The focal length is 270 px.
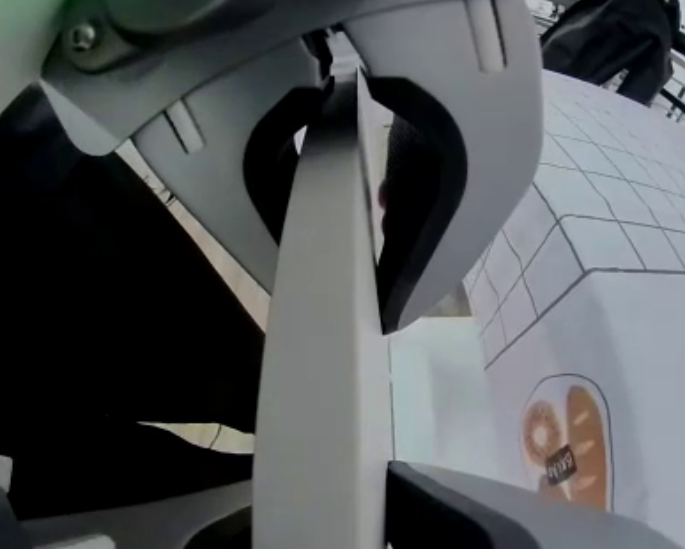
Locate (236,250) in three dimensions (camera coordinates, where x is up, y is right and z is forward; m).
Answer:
(0.008, -0.033, 0.082)

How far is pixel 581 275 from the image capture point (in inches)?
5.72

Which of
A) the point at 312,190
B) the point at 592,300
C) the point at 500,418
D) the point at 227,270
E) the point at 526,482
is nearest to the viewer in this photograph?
the point at 312,190

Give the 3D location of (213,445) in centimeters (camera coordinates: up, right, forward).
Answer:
(-56.8, -46.4, 76.2)

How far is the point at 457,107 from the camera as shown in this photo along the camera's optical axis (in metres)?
0.051

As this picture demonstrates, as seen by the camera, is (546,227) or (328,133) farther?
(546,227)

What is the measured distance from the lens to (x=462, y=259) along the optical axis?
8.1cm

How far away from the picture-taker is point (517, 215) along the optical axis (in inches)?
9.05

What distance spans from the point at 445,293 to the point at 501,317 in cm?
22.7

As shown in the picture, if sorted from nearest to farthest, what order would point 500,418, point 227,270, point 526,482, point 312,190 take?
point 312,190
point 526,482
point 500,418
point 227,270

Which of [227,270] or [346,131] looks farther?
[227,270]

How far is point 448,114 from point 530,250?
0.705ft

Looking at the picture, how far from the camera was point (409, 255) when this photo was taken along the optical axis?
0.263 feet

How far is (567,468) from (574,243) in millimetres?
169

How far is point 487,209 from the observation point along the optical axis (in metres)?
0.069

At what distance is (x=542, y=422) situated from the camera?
0.167 m

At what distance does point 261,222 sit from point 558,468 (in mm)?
255

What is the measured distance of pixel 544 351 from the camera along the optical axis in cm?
18.1

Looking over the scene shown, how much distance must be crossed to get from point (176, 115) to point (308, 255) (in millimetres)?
48

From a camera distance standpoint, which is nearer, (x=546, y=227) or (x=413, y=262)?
(x=413, y=262)

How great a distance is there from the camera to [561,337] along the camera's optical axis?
0.161 meters

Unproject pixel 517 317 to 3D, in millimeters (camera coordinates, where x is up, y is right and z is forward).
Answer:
(-37, 172, 229)

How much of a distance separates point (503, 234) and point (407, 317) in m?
0.225
